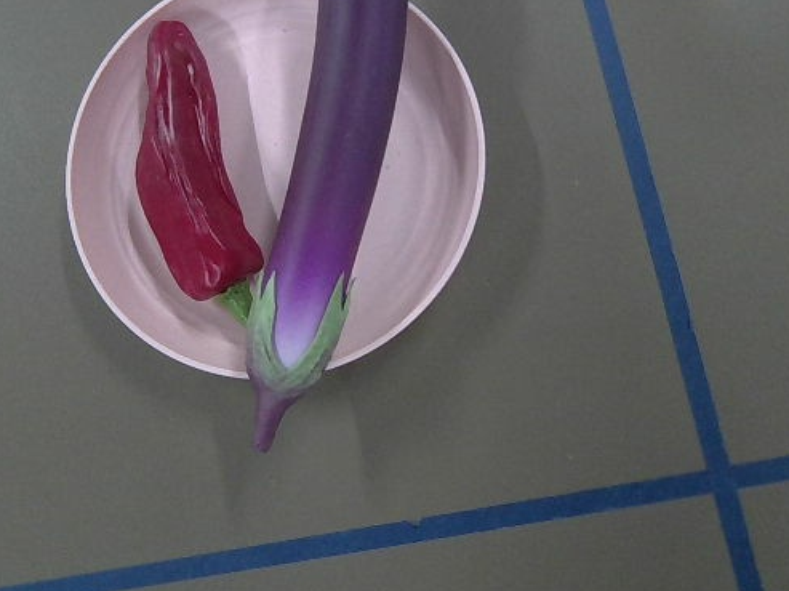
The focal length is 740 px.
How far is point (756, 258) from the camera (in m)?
0.335
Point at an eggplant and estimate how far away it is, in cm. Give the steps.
Pixel: (340, 116)
Opposite edges: (296, 152), (381, 168)
Apparent span = √((381 - 296)² + (168 - 152)²) = 86 px
Physical span ≈ 3.7 cm
Distance from the camera = focal length × physical span / apparent span = 740 × 3.7 / 86 = 31.8 cm
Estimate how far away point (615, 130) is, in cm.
35.5
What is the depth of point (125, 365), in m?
0.369
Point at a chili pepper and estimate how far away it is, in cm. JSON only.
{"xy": [188, 186], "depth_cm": 33.5}
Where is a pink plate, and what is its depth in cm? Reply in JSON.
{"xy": [437, 186], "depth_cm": 35.4}
